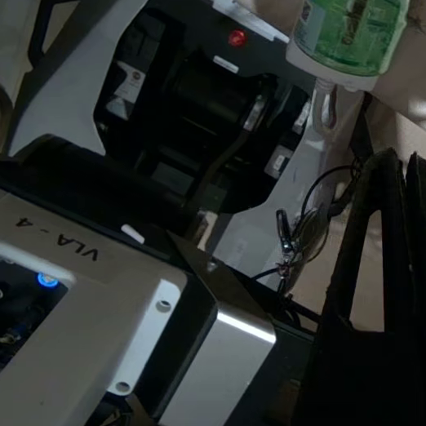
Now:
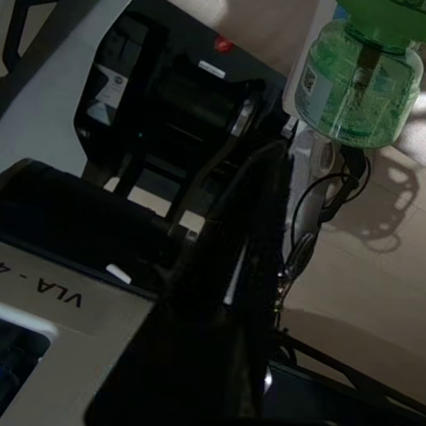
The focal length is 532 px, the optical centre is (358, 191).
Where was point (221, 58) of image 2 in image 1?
[235, 53]
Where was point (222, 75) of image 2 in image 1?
[235, 70]
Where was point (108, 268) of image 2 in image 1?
[123, 228]
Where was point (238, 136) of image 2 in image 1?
[250, 131]
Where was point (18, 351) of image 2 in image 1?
[38, 309]
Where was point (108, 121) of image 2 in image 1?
[125, 115]
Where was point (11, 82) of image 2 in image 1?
[35, 79]
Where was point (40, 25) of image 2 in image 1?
[63, 23]
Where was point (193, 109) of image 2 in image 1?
[207, 104]
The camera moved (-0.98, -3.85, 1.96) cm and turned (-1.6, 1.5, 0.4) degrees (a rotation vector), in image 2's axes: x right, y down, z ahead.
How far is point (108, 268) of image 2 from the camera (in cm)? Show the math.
Match in image 1: (123, 228)
Lens distortion: small
Corrected for the turn = (123, 228) rotated by (1.6, -1.5, -0.4) degrees = (107, 215)
Disparity in y = 215 - 268 = -53 px
Pixels from centre = 215 - 191 = 24 px
Depth = (focal length * move down - pixels from centre * move ahead) / disparity = (532 * (-3.85) - 24 * 1.96) / (-53) = (-2048.2 - 47.04) / (-53) = -2095.24 / (-53) = 39.5 cm
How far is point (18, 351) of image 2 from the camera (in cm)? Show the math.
Match in image 1: (38, 309)
Lens distortion: small
Corrected for the turn = (38, 309) rotated by (1.6, -1.5, -0.4) degrees = (21, 298)
Disparity in y = 298 - 351 = -53 px
Pixels from centre = 298 - 191 = 107 px
Depth = (focal length * move down - pixels from centre * move ahead) / disparity = (532 * (-3.85) - 107 * 1.96) / (-53) = (-2048.2 - 209.72) / (-53) = -2257.92 / (-53) = 42.6 cm
